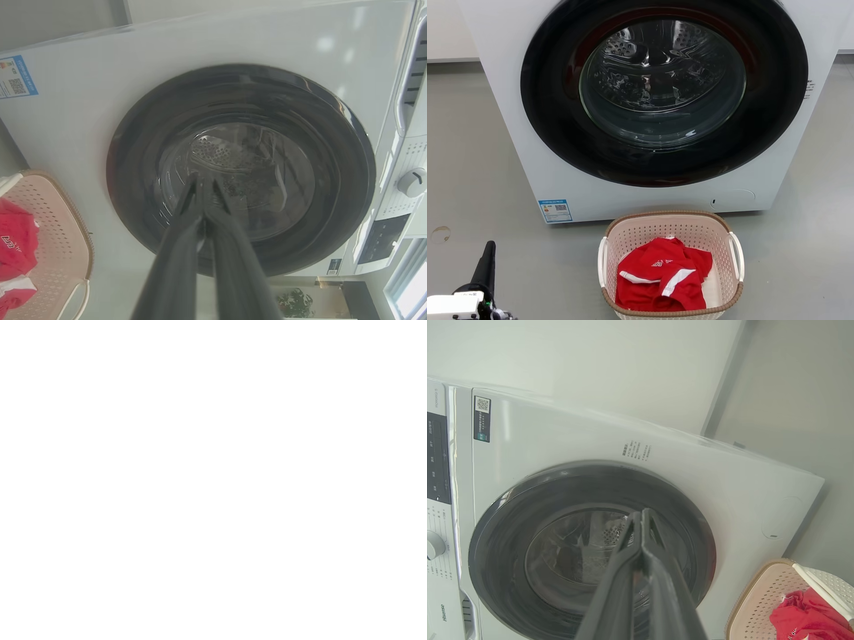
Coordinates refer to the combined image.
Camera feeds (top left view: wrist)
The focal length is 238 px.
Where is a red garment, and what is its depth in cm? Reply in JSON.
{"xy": [3, 232], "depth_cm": 42.4}
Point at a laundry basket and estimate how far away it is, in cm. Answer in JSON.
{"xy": [60, 217], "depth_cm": 51.7}
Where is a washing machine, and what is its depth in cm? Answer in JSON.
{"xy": [82, 116], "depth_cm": 43.6}
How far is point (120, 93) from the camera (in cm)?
39.9
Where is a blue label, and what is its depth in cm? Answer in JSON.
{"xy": [6, 75], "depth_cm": 41.4}
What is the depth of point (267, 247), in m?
0.541
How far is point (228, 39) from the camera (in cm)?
33.6
